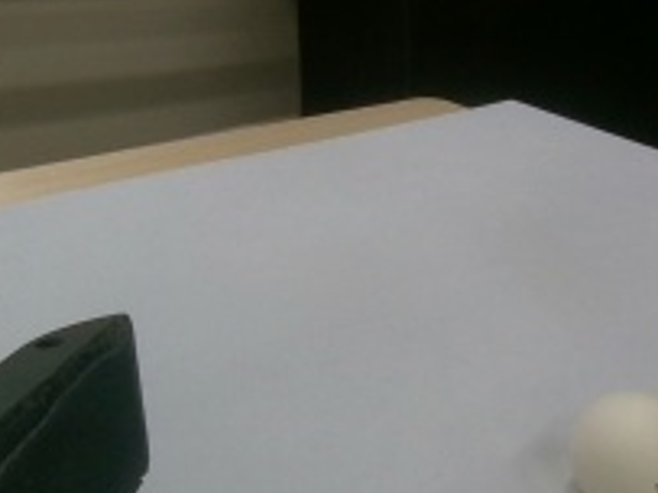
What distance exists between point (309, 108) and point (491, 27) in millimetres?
421

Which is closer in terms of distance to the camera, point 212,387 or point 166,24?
point 212,387

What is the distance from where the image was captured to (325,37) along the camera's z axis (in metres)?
1.393

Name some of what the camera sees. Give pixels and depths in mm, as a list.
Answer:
- ball (633, 452): 197 mm

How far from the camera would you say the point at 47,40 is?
1.460 metres

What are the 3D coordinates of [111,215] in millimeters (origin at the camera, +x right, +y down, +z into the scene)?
(-116, -16, 397)

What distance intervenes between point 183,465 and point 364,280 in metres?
0.142

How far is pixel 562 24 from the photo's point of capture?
1.060m

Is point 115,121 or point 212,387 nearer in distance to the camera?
point 212,387

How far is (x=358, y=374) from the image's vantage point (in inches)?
11.03

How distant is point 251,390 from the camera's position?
269 mm

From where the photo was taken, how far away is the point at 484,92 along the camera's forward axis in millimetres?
1251

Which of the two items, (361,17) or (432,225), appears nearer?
(432,225)

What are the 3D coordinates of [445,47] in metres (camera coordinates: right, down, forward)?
(0.220, -0.370, 1.320)

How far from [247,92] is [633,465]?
5.453 feet

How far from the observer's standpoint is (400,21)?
1402mm

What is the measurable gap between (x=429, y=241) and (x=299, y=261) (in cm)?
7.4

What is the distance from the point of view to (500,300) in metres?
0.335
